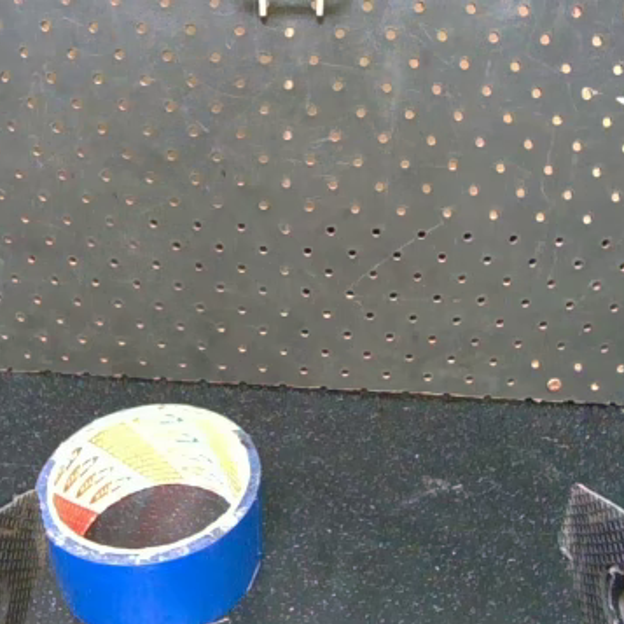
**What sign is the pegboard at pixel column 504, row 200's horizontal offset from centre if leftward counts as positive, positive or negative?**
Negative

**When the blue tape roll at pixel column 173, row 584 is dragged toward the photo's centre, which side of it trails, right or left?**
Left

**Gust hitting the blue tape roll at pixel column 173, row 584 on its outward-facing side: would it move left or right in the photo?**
Right

